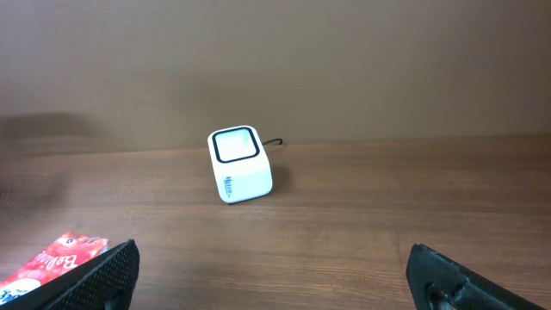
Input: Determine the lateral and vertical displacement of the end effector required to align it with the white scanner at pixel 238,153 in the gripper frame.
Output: The gripper should go 6.0cm to the left and 12.0cm down.
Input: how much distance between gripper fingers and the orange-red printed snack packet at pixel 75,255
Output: 40.4cm.
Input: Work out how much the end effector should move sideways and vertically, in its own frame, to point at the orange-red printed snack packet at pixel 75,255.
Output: Shift 27.1cm to the left and 21.1cm down.
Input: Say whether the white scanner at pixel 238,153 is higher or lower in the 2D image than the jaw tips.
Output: In the 2D image, the white scanner at pixel 238,153 appears higher than the jaw tips.
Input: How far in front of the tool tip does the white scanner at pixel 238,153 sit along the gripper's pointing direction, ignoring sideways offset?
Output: 34.9cm forward.
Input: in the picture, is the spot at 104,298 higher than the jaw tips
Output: No.
